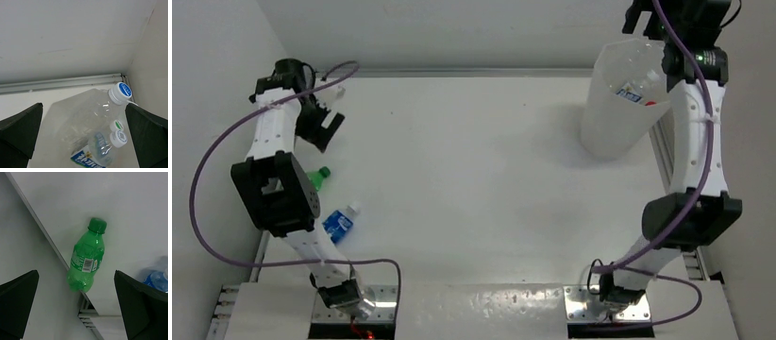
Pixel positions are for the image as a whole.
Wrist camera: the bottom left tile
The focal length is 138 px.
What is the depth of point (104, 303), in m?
0.409
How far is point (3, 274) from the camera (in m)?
0.303
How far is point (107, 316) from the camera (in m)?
0.445
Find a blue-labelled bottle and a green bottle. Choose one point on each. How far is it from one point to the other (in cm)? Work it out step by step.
Blue-labelled bottle: at (164, 279), depth ≈ 25.7 cm
Green bottle: at (85, 257), depth ≈ 24.8 cm
Offset in the image plane ≈ 15.6 cm
Depth offset = 25.7 - 24.8 = 0.9 cm
Straight-line distance = sqrt(offset in the image plane^2 + depth offset^2) = sqrt(15.6^2 + 0.9^2) = 15.6 cm
